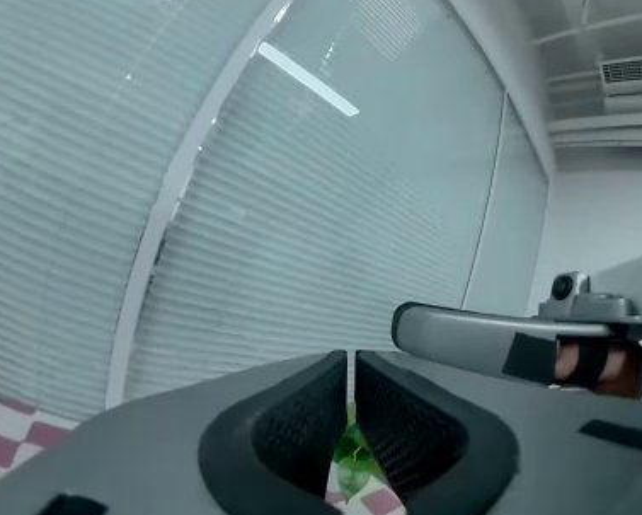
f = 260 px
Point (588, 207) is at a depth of 134.4 cm.
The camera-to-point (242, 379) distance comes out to 7.9 cm.
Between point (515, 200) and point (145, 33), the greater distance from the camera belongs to point (515, 200).
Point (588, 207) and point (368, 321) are 206.4 cm apart.
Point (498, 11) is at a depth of 91.8 cm.
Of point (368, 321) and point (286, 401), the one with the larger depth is point (368, 321).
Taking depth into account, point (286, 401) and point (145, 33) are 61.5 cm apart.
